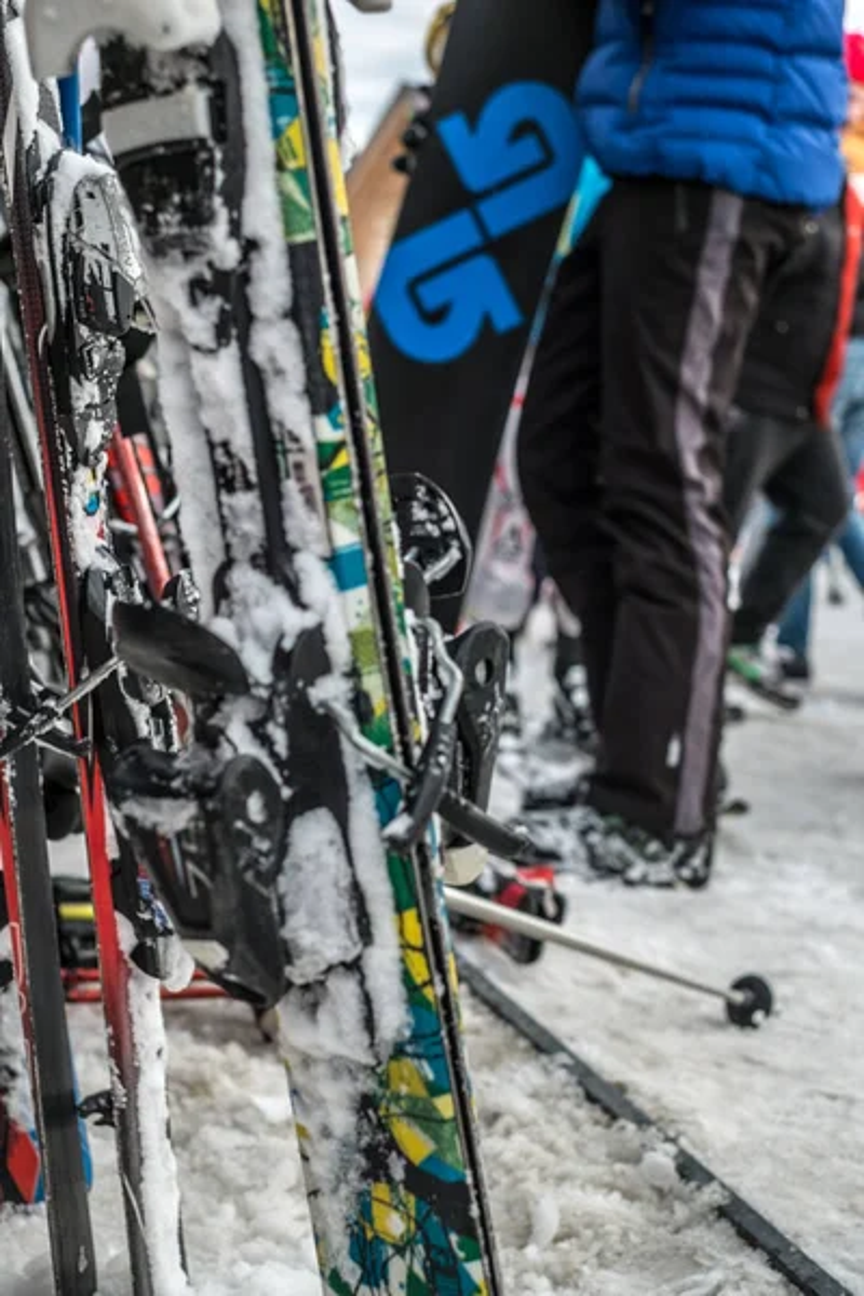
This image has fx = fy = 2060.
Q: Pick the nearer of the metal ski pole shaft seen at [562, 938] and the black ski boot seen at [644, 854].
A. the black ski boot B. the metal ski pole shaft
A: B
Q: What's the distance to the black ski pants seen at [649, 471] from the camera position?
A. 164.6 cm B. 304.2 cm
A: B
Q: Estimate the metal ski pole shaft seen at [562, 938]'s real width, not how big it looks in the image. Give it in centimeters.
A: 1.6 cm
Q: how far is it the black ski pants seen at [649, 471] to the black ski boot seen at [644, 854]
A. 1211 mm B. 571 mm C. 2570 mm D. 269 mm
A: B
